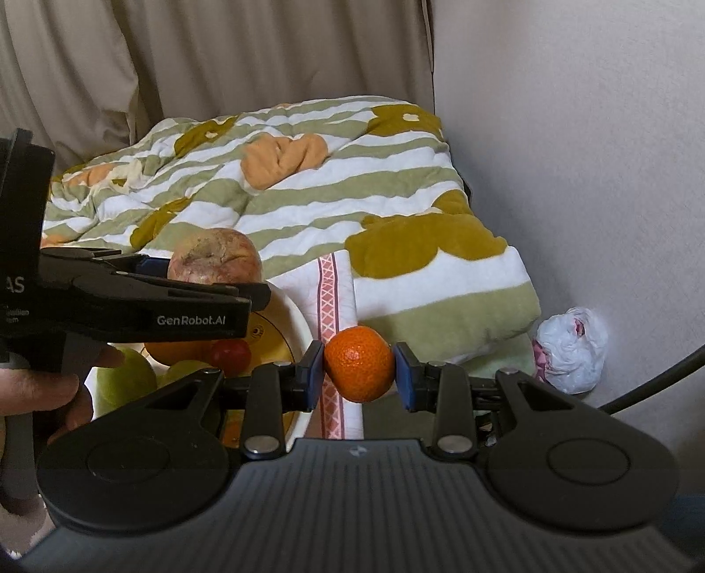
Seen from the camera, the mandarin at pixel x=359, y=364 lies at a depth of 12 centimetres.
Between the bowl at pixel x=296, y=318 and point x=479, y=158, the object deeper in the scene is point x=479, y=158.
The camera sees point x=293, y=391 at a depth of 10 centimetres.
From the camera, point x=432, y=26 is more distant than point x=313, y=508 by 83 centimetres.
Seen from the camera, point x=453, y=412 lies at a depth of 7 centimetres.
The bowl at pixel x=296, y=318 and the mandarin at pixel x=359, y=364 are 12 centimetres apart.
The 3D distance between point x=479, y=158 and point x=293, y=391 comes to 93 centimetres.
